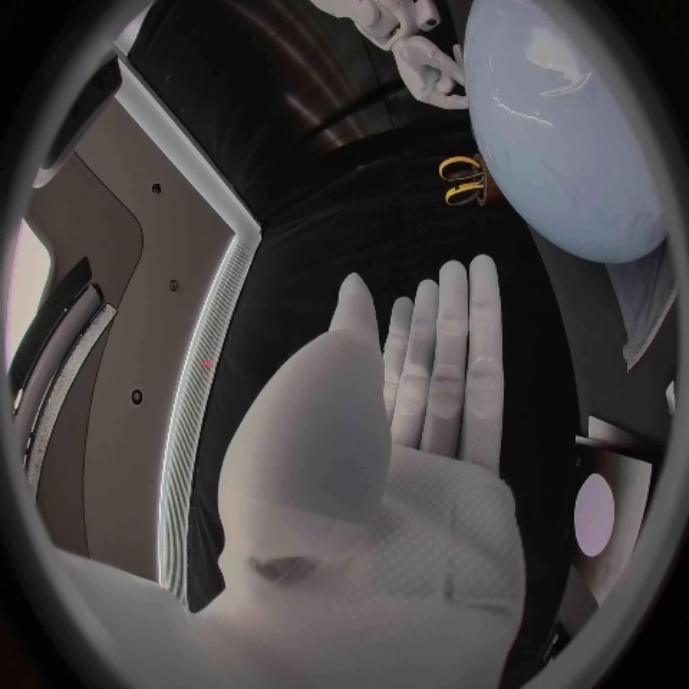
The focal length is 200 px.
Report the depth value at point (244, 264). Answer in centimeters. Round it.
about 144 centimeters

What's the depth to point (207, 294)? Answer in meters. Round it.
about 1.20 meters

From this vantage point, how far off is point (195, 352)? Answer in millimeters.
about 1108 millimeters

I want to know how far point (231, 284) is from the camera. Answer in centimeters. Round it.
about 134 centimeters

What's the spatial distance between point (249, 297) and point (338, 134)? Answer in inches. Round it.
about 43 inches

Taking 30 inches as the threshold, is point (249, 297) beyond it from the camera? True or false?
true

